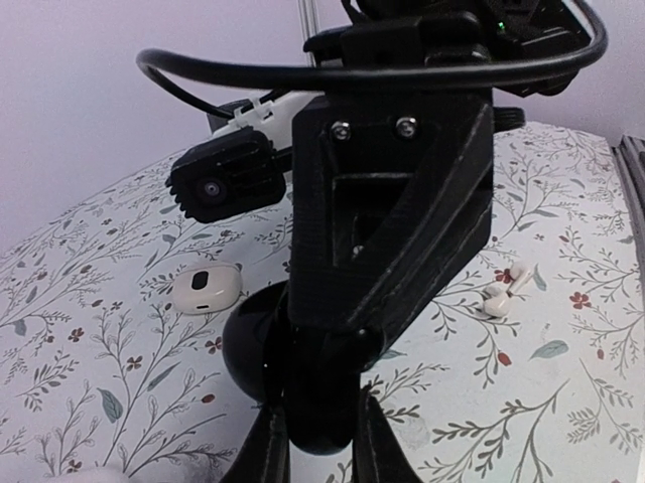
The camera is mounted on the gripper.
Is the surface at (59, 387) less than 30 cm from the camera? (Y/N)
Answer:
Y
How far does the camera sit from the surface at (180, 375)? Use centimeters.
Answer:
about 19.7 cm
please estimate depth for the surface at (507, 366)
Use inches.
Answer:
about 6.7 in
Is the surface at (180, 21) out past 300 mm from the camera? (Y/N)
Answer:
Y
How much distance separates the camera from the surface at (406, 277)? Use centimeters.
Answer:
about 7.5 cm
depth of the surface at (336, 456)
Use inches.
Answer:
about 5.7 in
